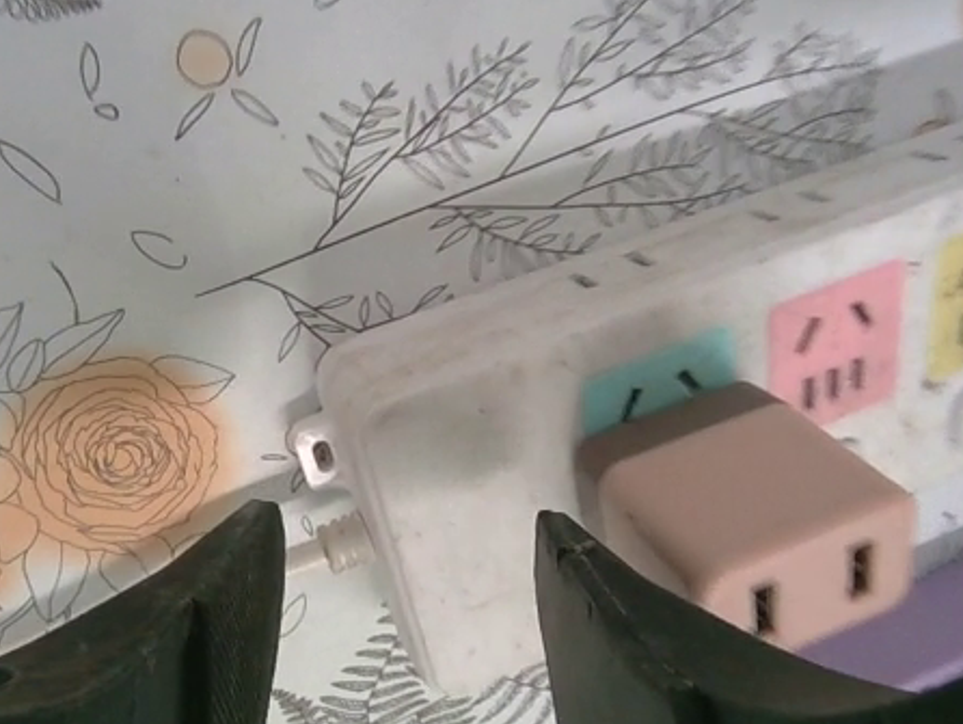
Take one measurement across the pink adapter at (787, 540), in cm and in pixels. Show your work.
Physical span ≈ 5.4 cm
Opposite edges: (626, 423), (882, 610)
Span in the image = √((882 - 626)² + (610 - 423)²) = 317 px
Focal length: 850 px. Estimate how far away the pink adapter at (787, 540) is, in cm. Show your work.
Distance = focal length · physical span / span in the image = 850 · 5.4 / 317 = 14.5 cm
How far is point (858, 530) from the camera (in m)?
0.131
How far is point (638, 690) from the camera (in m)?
0.077
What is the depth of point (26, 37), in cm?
13.5
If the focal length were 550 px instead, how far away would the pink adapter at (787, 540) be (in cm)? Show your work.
Distance = focal length · physical span / span in the image = 550 · 5.4 / 317 = 9.4 cm
